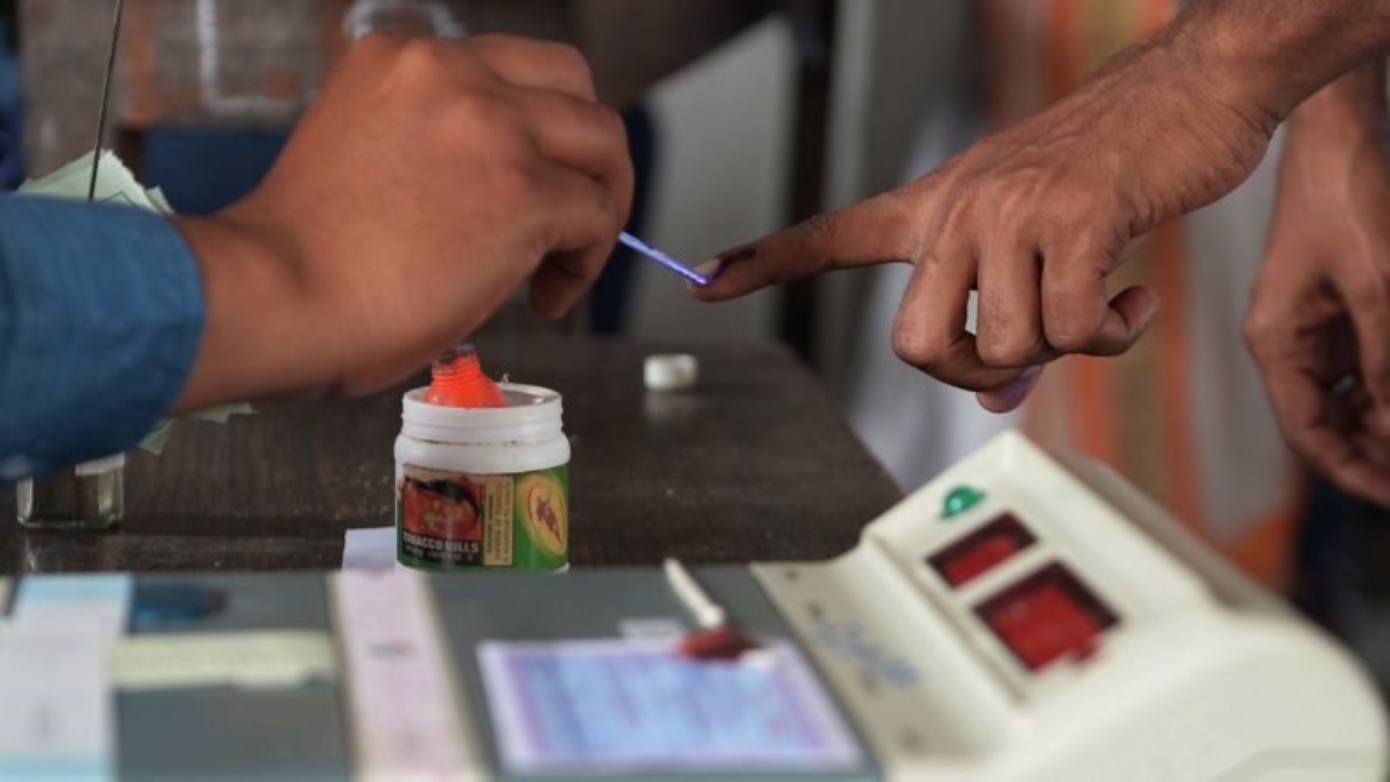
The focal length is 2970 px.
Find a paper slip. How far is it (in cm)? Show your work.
Location: (660, 711)
Edge pixels: (488, 697), (845, 725)
Size in the image = sqrt((845 - 488)^2 + (725 - 697)^2) = 358 px
True size ≈ 8.0 cm
Distance from the camera = focal length * true size / size in the image = 2970 * 8.0 / 358 = 66.4 cm
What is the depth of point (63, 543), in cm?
93.6
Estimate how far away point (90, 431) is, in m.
0.743
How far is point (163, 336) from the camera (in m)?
0.727
